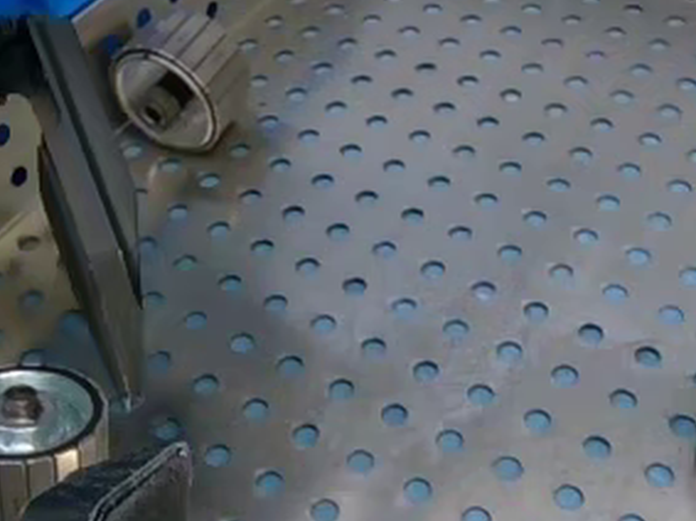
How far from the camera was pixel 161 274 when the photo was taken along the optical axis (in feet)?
0.941

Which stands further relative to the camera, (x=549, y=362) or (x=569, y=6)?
(x=569, y=6)

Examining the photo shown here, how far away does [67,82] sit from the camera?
0.205 meters

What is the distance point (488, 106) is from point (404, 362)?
4.48 inches

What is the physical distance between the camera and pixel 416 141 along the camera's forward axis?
326 mm

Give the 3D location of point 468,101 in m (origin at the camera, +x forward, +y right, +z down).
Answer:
(0.337, 0.041, -0.053)

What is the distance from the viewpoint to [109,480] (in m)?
0.085

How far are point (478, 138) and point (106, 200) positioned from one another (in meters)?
0.154

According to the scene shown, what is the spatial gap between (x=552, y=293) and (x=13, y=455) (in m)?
0.149

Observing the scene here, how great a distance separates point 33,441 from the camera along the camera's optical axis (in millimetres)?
212

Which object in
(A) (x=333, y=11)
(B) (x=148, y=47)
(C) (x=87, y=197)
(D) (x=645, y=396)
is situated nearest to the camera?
(C) (x=87, y=197)

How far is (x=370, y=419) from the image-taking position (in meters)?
0.247

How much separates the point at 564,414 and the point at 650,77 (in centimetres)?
14.9

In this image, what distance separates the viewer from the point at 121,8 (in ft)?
1.056

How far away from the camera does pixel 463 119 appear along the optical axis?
330 mm

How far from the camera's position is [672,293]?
10.51 inches

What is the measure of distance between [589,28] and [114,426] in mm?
230

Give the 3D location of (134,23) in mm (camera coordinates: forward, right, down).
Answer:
(328, -70, -77)

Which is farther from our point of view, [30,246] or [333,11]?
[333,11]

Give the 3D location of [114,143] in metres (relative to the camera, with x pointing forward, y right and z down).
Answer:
(0.207, -0.049, -0.024)

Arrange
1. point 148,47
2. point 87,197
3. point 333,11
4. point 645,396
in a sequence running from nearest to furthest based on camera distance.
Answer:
point 87,197 → point 645,396 → point 148,47 → point 333,11

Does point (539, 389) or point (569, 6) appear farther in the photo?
point (569, 6)

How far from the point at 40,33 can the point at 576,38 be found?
8.52 inches
